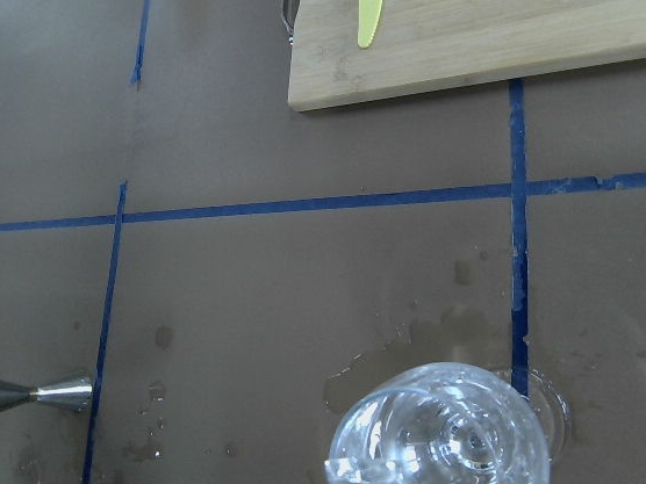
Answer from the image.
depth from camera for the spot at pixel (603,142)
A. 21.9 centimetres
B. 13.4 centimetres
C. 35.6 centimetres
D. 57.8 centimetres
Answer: C. 35.6 centimetres
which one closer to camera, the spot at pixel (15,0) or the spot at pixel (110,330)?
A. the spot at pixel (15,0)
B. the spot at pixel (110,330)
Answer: B. the spot at pixel (110,330)
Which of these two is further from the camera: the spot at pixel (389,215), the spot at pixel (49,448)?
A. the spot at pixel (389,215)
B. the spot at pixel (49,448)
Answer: B. the spot at pixel (49,448)
